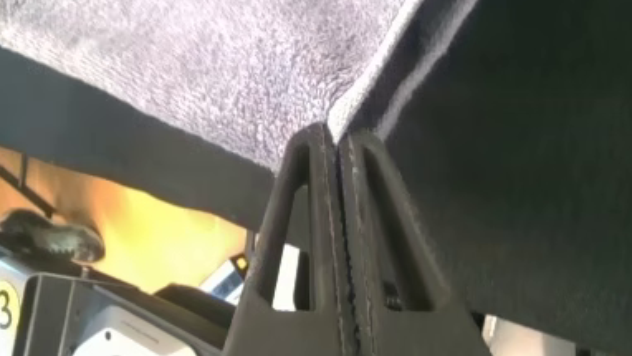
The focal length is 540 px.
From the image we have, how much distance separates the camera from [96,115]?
42.9 cm

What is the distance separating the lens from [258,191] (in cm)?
34.7

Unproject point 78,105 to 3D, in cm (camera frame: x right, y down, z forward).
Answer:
(-20.0, -6.1, 44.0)

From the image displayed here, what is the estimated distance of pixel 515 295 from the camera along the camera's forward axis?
269 millimetres

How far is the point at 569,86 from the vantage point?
9.64 inches

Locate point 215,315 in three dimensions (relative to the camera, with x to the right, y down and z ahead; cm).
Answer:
(-8.5, 11.5, 45.1)

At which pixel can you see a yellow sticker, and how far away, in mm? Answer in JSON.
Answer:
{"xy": [5, 308], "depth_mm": 462}

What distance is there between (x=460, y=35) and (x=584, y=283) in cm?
13.0

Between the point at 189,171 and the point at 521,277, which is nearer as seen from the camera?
the point at 521,277

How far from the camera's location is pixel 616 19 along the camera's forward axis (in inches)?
9.14

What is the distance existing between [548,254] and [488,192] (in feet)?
0.127

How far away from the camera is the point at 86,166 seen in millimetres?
443

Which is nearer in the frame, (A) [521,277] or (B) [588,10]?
(B) [588,10]

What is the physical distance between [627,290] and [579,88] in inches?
3.60

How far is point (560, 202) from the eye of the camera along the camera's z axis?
0.829 ft

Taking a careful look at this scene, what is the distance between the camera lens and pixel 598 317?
0.823 feet

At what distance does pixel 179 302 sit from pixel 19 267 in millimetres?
146

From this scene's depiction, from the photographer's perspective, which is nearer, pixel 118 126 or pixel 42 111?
pixel 118 126
